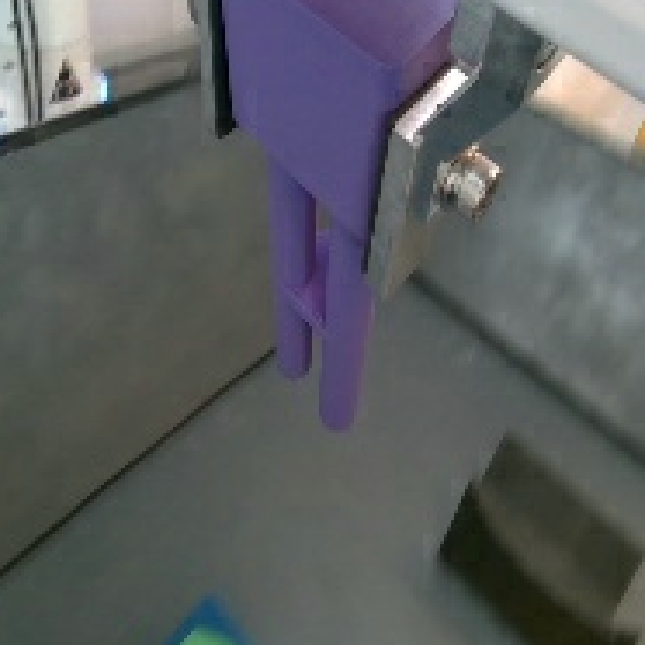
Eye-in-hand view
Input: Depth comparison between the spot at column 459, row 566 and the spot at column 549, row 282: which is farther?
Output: the spot at column 549, row 282
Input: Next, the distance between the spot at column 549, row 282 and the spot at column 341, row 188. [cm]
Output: 53.9 centimetres
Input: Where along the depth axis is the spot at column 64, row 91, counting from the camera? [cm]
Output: 55.4 centimetres
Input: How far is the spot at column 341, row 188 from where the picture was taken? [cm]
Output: 12.8 centimetres
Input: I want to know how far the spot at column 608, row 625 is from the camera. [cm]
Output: 37.2 centimetres
